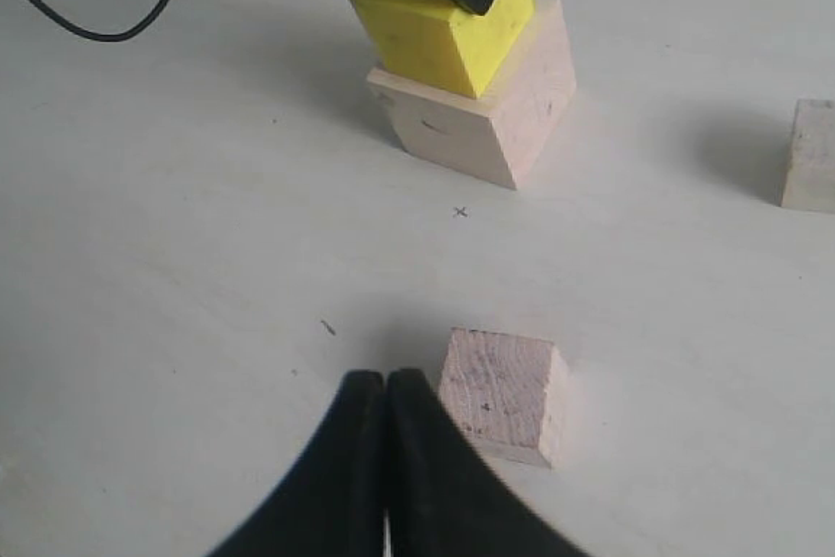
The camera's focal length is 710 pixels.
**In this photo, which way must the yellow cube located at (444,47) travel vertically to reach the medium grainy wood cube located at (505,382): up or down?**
Down.

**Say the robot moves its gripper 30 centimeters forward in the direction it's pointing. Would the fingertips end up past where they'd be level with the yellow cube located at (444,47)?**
Yes.

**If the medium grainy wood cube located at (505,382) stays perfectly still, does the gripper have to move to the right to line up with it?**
Yes.

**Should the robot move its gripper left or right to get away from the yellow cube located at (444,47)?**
Left.

